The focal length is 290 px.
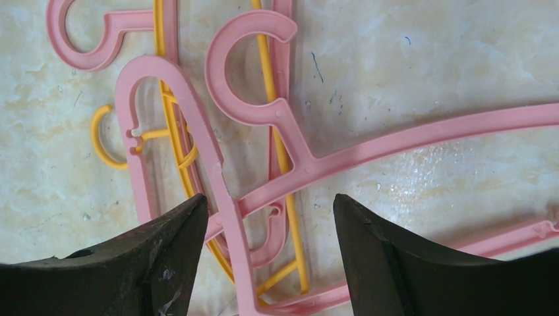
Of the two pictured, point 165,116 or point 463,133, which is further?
point 165,116

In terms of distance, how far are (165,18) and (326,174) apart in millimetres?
179

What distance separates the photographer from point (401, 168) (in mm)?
217

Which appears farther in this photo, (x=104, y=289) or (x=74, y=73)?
(x=74, y=73)

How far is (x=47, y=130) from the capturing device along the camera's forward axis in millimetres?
283

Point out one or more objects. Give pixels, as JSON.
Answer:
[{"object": "yellow hanger", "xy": [283, 171]}, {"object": "pink hanger", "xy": [263, 112]}]

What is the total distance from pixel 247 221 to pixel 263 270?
46 mm

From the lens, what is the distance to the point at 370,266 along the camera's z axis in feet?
0.311

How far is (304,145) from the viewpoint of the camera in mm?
209

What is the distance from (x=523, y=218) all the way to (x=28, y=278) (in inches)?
10.66

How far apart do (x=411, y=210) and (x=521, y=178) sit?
0.254 feet

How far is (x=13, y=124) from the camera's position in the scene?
0.291m

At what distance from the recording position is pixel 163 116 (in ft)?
0.828

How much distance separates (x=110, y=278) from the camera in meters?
0.061

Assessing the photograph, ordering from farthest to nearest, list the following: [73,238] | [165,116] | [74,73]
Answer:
[73,238], [74,73], [165,116]

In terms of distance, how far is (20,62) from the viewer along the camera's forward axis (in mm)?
276

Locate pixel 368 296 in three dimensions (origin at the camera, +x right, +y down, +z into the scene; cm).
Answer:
(3.1, 4.7, 9.7)

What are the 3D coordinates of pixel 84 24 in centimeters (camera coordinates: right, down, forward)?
(-17.6, -12.3, 25.3)
